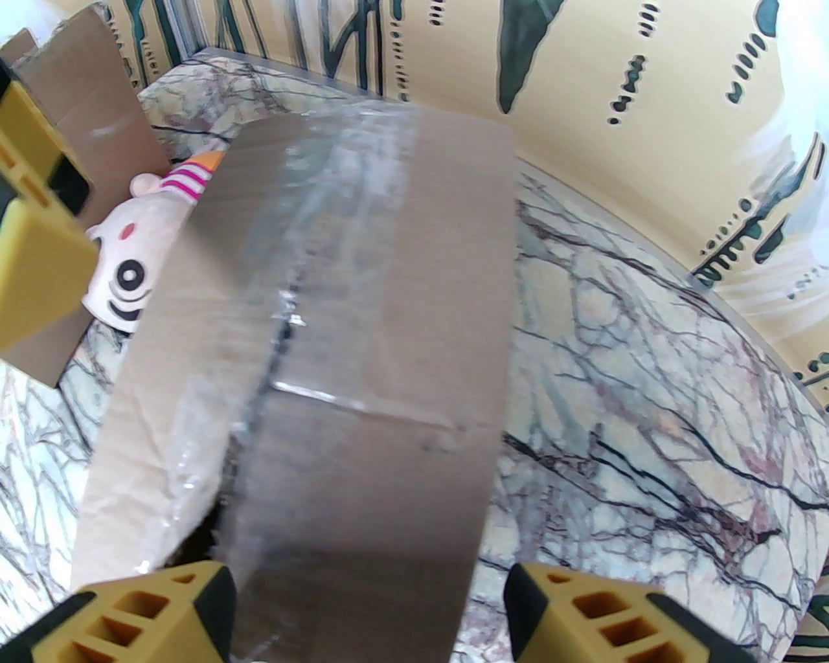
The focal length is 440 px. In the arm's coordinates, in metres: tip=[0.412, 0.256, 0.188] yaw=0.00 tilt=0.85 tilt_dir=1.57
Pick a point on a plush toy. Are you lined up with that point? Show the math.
Plush toy: at (136, 235)
Where the gripper would land if lowered vertically: (382, 543)
Gap right in the image ≈ -0.157 m
Gap up in the image ≈ 0.165 m
Image right, in the arm's axes = (cos(yaw), sin(yaw)) = (cos(0.00), sin(0.00)) = (1.000, 0.000)
Image up, in the arm's axes = (-sin(yaw), cos(yaw)) = (0.000, 1.000)
Move = gap right * image right + gap up * image up = -0.157 * (1.000, 0.000) + 0.165 * (0.000, 1.000) = (-0.157, 0.165) m
New position = tip + move = (0.412, 0.256) + (-0.157, 0.165) = (0.255, 0.421) m
Distance to move = sqrt((-0.157)^2 + 0.165^2) = 0.228 m
Lined up (within 0.02 m)? 0.228 >= 0.02, so no
